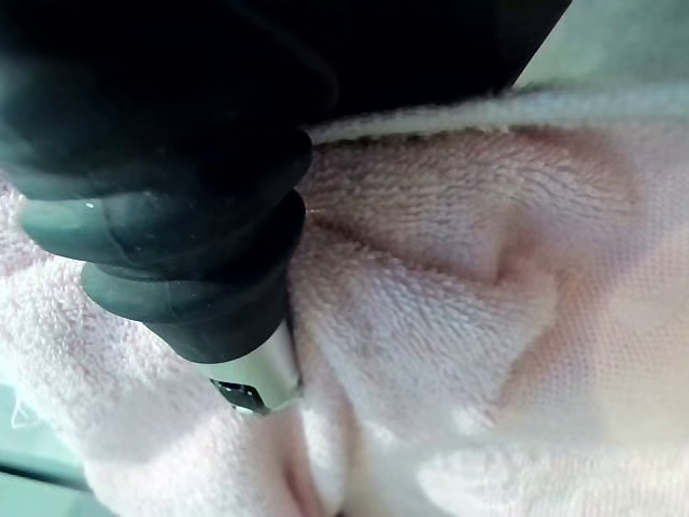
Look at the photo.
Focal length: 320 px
closer one (the spot at pixel (682,367), the spot at pixel (72,208)): spot at pixel (72,208)
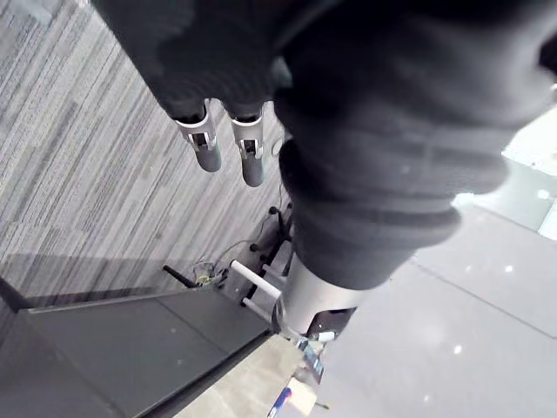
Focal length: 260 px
closer one (the spot at pixel (70,238), the spot at pixel (16,398)): spot at pixel (16,398)
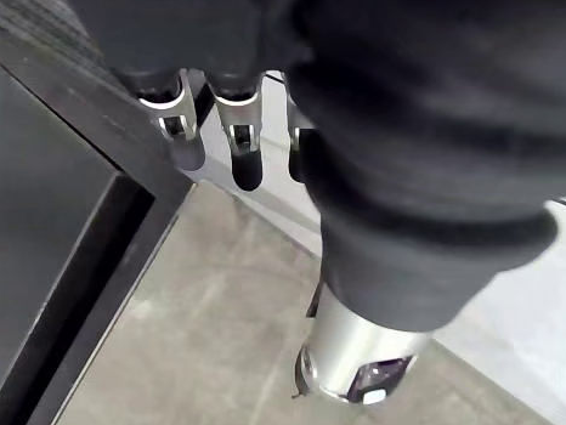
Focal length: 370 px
closer one (the spot at pixel (225,6), the spot at pixel (224,94)): spot at pixel (225,6)
